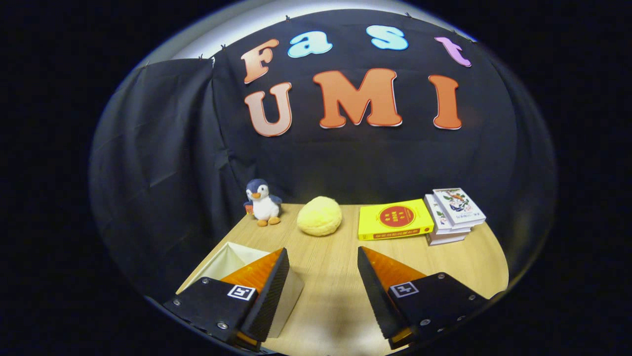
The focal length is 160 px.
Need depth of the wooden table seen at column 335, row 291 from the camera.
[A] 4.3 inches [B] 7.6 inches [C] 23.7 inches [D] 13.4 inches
D
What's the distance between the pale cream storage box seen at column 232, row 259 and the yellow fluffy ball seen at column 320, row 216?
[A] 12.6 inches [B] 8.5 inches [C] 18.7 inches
A
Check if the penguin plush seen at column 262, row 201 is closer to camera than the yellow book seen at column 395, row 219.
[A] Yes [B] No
B
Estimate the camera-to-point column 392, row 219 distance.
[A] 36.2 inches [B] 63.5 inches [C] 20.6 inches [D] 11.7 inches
C
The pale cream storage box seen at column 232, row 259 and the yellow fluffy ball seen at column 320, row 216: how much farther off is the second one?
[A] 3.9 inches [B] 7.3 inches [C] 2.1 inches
B
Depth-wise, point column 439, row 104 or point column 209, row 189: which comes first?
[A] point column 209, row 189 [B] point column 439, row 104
B
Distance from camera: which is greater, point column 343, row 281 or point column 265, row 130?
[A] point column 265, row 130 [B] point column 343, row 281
A
